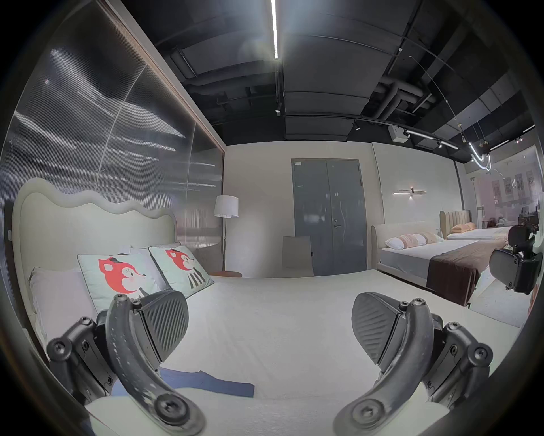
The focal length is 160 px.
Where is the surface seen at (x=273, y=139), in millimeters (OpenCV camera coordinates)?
(29, -1658, 3149)

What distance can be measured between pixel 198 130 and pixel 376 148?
3.612 metres

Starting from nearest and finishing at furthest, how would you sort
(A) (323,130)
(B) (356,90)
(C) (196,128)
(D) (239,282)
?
1. (D) (239,282)
2. (B) (356,90)
3. (C) (196,128)
4. (A) (323,130)

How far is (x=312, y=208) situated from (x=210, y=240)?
191.6 centimetres

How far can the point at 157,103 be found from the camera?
1124 millimetres

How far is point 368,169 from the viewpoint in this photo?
2.938 meters

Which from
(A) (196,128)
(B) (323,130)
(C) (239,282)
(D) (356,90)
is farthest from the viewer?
(B) (323,130)

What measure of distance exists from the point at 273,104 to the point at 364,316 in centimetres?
398.5

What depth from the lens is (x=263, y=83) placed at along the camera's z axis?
2201 mm

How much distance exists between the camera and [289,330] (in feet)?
1.825

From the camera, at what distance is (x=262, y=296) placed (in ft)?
3.096

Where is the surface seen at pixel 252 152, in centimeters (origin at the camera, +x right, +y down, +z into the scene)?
(-42.4, -134.9, 316.2)

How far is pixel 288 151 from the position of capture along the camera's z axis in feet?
10.166

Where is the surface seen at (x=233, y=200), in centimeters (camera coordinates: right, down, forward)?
(-57.1, -25.7, 229.8)

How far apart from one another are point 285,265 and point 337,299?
1.223 metres

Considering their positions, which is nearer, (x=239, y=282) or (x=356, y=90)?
(x=239, y=282)

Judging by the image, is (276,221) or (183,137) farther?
(276,221)

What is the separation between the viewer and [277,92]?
1760mm

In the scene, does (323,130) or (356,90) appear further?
(323,130)

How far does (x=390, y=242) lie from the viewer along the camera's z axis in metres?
2.399

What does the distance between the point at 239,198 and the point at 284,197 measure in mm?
859

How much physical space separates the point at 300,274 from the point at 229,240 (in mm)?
1707

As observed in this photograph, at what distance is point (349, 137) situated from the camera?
3073 millimetres
